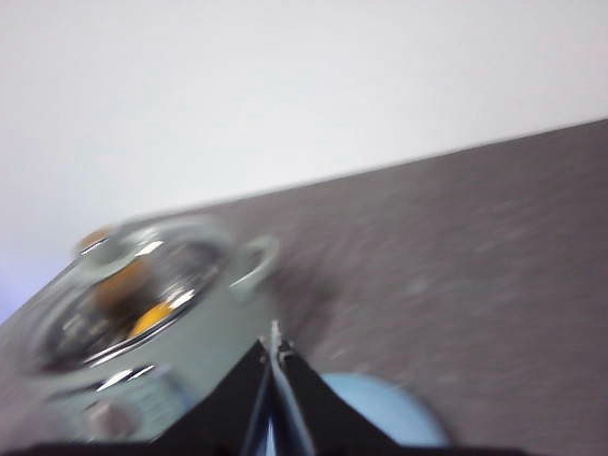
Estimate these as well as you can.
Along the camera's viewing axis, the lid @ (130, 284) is 22 in out.
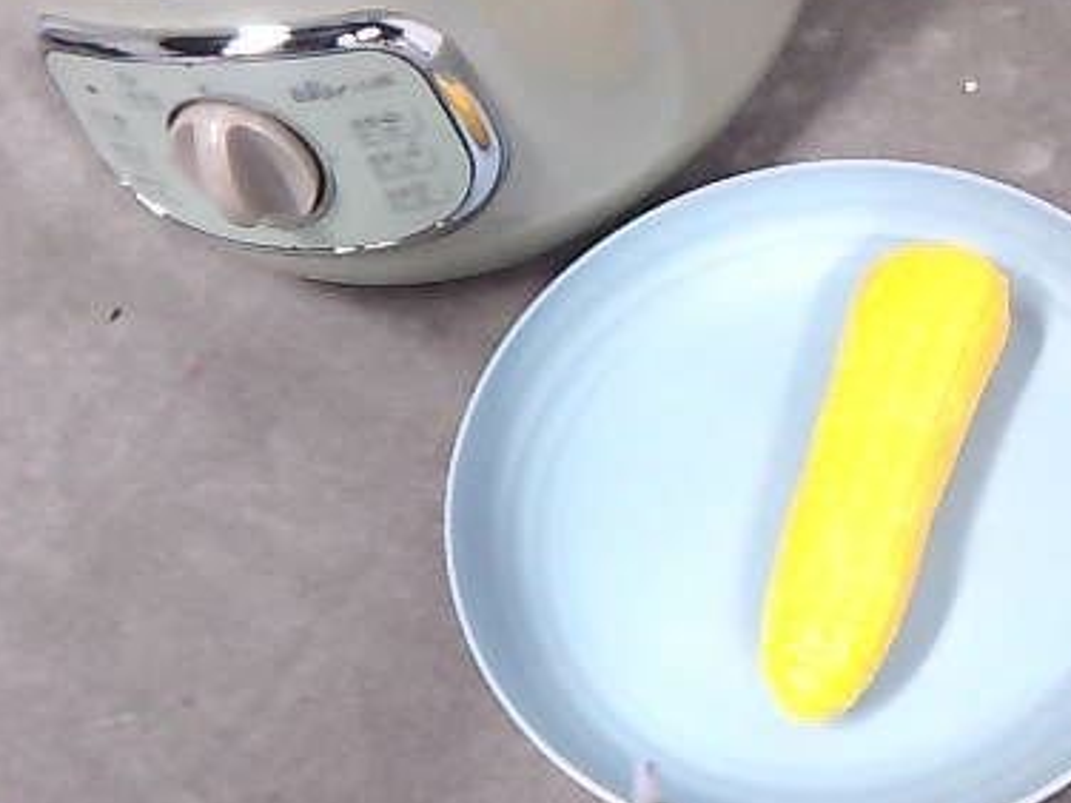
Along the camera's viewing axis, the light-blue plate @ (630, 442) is 15 in out.
